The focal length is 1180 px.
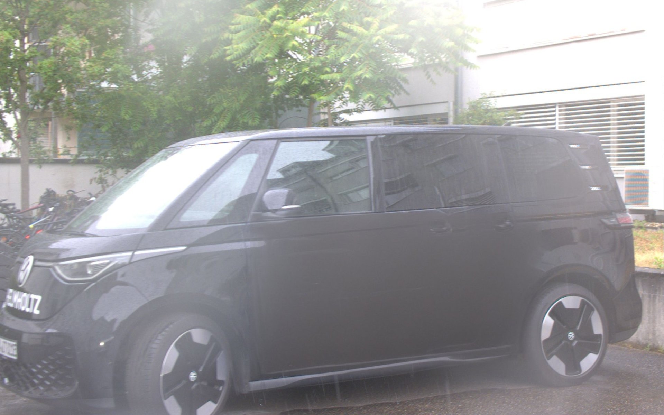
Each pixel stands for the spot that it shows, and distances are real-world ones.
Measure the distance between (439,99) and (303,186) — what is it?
1567 cm

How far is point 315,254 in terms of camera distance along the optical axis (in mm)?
7492

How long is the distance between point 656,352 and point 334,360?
12.0 ft

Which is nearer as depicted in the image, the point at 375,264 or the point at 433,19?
the point at 375,264

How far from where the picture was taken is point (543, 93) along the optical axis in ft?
65.7

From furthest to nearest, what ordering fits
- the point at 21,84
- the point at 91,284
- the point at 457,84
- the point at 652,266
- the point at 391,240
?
the point at 457,84
the point at 21,84
the point at 652,266
the point at 391,240
the point at 91,284

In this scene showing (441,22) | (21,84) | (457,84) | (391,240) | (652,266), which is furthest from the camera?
(457,84)

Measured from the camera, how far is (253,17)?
19027 millimetres

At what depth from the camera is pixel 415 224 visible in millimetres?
7845

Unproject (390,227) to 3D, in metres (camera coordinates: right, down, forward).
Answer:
(0.40, 0.16, 7.74)

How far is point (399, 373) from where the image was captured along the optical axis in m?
7.75

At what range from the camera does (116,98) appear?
20329 mm

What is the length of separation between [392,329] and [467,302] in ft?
2.25

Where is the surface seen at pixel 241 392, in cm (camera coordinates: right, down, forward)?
(-55, 116, 737)

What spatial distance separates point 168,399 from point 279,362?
78 cm

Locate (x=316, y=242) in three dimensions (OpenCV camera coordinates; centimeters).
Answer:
(-8, 24, 751)

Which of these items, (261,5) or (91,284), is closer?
(91,284)

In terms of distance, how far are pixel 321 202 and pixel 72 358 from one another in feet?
8.73

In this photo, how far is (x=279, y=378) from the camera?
23.9ft

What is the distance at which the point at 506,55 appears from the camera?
21.0 meters

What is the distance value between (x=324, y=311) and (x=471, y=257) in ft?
3.86

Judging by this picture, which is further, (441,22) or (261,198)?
(441,22)

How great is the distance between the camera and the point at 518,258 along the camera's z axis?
8.32 meters
